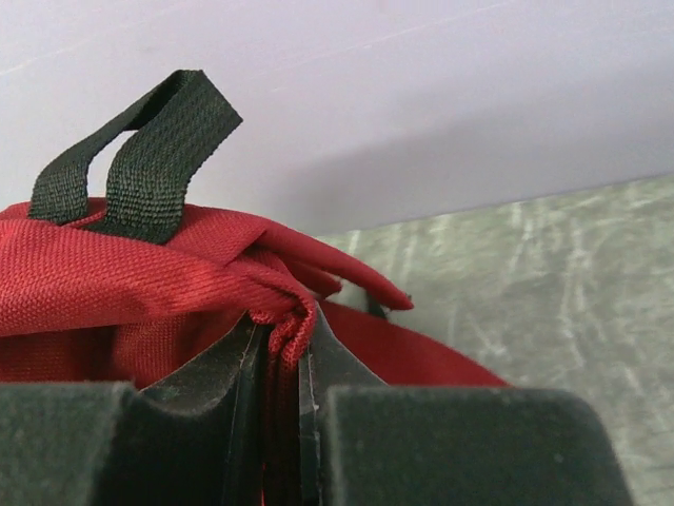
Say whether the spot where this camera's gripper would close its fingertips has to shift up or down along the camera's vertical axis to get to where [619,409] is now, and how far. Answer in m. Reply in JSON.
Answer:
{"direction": "down", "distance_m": 0.105}

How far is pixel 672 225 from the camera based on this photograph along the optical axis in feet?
1.357

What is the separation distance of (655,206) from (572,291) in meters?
0.107

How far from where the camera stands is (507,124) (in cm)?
36.3

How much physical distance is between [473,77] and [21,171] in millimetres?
391

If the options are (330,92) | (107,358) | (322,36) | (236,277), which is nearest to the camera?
(236,277)

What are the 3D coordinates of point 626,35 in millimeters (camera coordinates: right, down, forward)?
(178, -134, 292)

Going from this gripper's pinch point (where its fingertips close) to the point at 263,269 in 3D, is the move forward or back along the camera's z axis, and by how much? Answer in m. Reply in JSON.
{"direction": "back", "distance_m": 0.037}

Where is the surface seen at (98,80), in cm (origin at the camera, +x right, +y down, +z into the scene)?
(-16.6, -12.0, 30.4)

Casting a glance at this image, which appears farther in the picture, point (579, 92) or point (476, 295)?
point (476, 295)

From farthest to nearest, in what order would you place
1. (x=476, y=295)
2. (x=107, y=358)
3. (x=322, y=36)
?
(x=476, y=295), (x=322, y=36), (x=107, y=358)

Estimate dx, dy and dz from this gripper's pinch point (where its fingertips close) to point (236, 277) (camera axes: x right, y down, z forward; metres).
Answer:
(-0.007, -0.012, -0.044)

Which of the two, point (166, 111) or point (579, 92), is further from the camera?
point (579, 92)

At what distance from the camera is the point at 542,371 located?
399mm

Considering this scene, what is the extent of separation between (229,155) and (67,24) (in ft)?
0.495

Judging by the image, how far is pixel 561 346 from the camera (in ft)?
1.320

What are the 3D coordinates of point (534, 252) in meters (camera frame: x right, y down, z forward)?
(0.183, 0.000, 0.439)

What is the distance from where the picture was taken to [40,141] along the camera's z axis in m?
0.358

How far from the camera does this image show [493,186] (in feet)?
1.444

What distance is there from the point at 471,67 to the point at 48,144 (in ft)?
1.099

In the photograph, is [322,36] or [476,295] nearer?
[322,36]

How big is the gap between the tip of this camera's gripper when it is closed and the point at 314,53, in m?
0.207

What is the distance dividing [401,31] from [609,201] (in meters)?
0.276

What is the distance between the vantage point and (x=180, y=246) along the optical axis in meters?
0.110

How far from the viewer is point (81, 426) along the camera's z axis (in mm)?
30

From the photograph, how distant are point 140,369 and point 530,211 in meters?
0.416

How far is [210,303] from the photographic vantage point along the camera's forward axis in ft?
0.326
